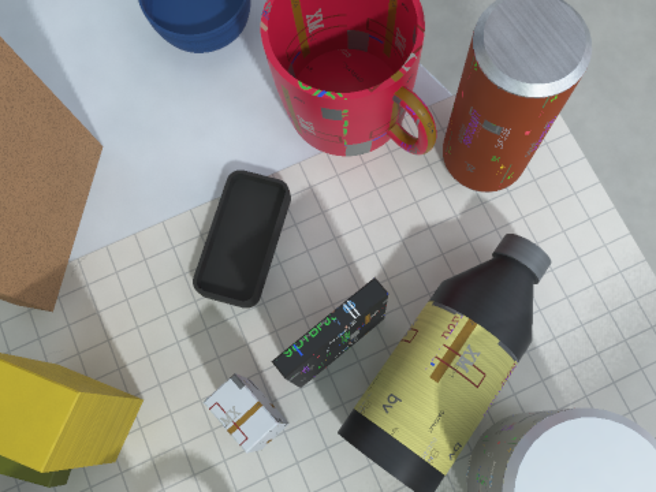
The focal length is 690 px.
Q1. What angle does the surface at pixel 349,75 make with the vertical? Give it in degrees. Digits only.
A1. 90

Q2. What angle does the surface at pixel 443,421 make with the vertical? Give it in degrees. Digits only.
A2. 67

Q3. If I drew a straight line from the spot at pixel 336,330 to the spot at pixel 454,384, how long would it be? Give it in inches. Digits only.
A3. 2.6

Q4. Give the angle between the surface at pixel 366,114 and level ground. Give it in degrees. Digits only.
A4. 88

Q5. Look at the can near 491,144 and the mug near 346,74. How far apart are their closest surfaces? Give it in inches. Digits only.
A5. 0.4

